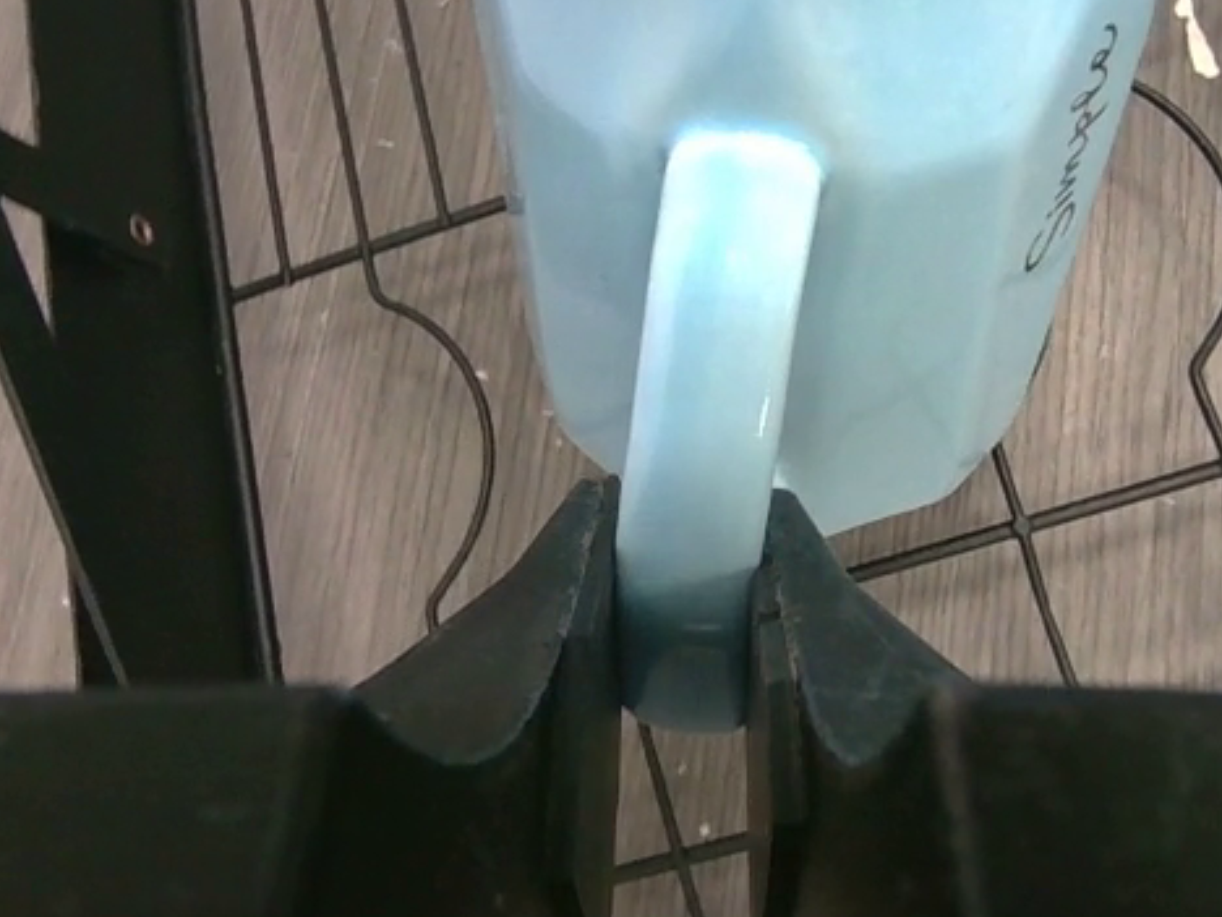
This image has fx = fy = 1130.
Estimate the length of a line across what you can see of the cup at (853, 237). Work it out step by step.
Actual size ≈ 6.8 cm
Edges: (520, 237), (1079, 237)
Apparent size = 1079 - 520 = 559 px
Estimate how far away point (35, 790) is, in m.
0.033
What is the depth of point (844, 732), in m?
0.067
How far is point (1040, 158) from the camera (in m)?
0.119
